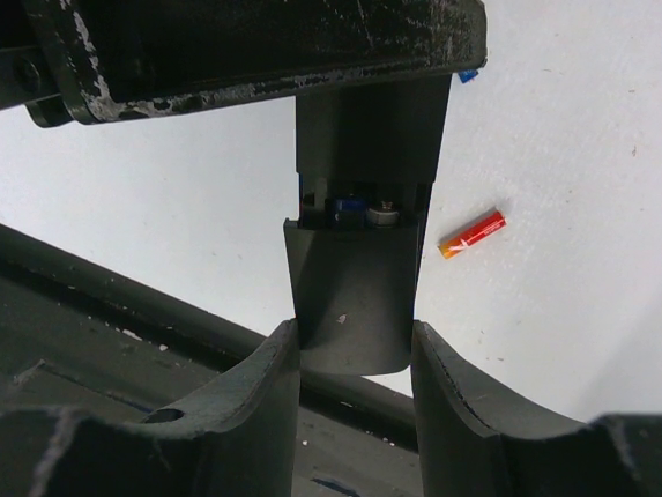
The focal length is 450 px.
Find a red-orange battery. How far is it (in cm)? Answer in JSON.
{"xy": [492, 222], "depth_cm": 27.3}
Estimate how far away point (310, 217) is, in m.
0.130
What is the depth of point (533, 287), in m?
0.293
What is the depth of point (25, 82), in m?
0.083
